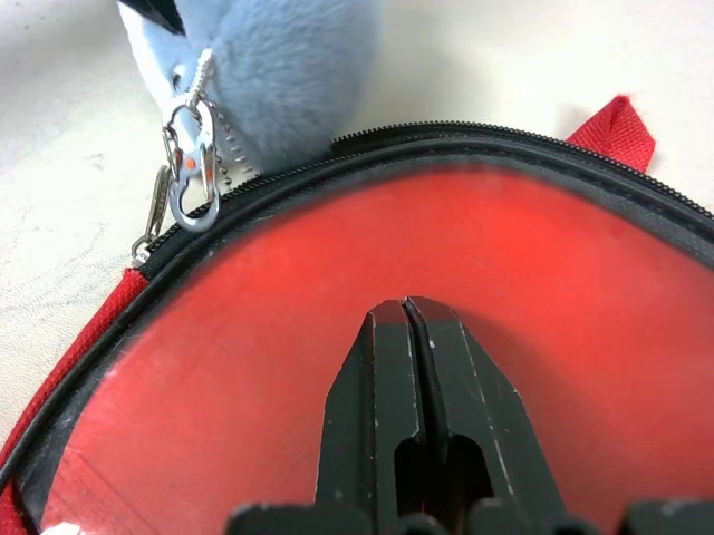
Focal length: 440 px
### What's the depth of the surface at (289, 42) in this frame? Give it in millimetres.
about 103 millimetres

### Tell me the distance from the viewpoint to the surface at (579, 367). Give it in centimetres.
about 9.7 centimetres

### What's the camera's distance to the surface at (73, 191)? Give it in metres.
about 0.157 metres

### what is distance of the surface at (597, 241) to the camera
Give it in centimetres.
about 10.9 centimetres

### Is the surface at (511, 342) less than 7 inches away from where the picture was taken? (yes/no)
yes

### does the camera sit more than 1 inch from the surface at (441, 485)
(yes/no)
yes

